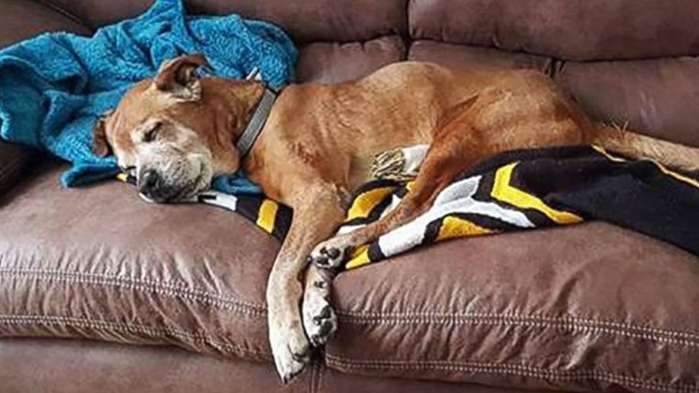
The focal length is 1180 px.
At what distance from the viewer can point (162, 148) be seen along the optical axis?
239 centimetres

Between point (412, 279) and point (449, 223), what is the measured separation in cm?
13

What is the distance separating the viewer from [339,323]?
198 cm

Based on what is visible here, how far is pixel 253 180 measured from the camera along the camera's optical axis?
2.43 meters

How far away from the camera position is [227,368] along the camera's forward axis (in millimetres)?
2120

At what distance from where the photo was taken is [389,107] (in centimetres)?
249

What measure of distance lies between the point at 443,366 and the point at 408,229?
0.25m

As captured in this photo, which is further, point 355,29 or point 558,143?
point 355,29

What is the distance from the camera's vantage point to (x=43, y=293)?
2.10 meters

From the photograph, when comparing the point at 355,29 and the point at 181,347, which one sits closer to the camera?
the point at 181,347

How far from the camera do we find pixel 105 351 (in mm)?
2172

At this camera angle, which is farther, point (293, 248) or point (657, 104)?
point (657, 104)

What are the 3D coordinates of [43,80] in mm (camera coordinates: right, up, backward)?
(-651, 247, -2534)

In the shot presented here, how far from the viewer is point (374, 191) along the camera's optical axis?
2318mm

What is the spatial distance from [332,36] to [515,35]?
432mm

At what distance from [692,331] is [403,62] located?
993mm

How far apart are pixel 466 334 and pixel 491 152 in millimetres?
495

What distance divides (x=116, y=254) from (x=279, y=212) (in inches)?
13.3

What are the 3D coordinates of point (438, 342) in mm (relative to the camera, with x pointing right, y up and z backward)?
(146, -240, -1941)

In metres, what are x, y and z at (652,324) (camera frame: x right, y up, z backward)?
(0.48, -0.20, -1.88)

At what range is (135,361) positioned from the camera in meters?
2.16
